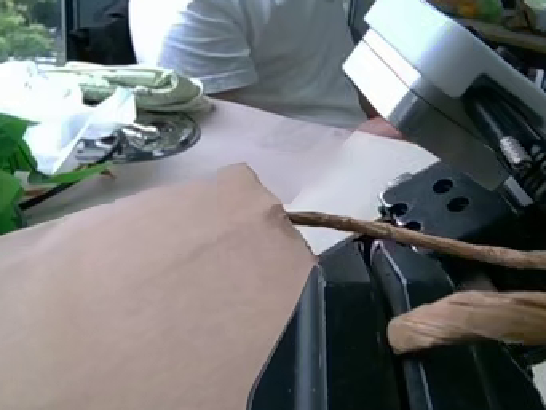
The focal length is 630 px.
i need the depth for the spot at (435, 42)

I'd say 112 millimeters.

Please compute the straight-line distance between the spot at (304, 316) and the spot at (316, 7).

Somewhere around 927 millimeters.

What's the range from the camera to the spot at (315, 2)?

It's 940 millimeters away.

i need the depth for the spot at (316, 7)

Roughly 943 millimeters.

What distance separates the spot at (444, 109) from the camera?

Looks like 115 millimeters.

